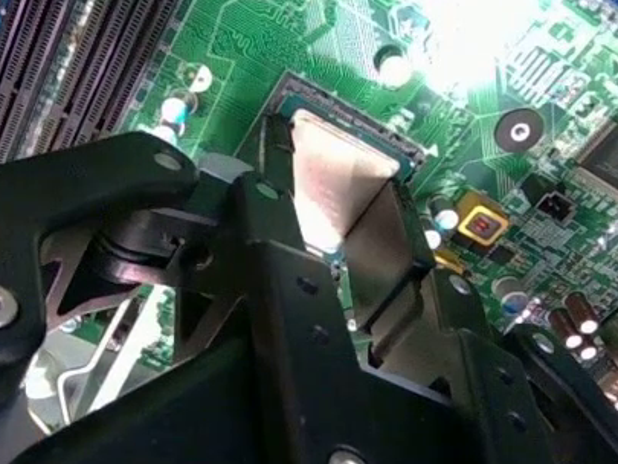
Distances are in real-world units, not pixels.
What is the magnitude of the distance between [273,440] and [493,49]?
0.111 m

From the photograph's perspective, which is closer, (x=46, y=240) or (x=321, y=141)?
(x=46, y=240)

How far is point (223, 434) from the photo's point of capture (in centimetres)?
6.9

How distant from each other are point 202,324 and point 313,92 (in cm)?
6.9

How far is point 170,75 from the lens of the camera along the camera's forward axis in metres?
0.143

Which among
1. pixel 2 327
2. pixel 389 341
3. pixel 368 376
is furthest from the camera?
pixel 389 341

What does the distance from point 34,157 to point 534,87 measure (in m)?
0.116

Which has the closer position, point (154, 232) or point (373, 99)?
point (154, 232)

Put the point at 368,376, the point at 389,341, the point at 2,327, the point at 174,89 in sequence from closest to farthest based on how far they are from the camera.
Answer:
the point at 2,327 → the point at 368,376 → the point at 389,341 → the point at 174,89

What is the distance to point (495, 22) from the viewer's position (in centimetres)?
13.9

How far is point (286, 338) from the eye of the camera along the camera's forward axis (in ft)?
0.256

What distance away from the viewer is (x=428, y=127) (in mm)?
153

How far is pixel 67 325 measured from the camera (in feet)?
0.600

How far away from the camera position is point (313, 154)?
0.487 ft

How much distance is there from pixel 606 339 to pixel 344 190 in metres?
0.100

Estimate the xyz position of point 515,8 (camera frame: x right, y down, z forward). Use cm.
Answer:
(4.7, -5.1, 13.8)

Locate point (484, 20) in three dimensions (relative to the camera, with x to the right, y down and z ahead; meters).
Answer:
(0.040, -0.049, 0.139)

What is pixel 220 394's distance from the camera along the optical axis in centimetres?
7.4

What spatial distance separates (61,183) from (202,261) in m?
0.029

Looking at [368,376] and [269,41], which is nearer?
[368,376]

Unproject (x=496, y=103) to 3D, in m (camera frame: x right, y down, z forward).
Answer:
(0.046, -0.032, 0.150)

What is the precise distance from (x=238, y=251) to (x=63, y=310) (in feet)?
0.107

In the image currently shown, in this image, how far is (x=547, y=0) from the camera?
137 mm
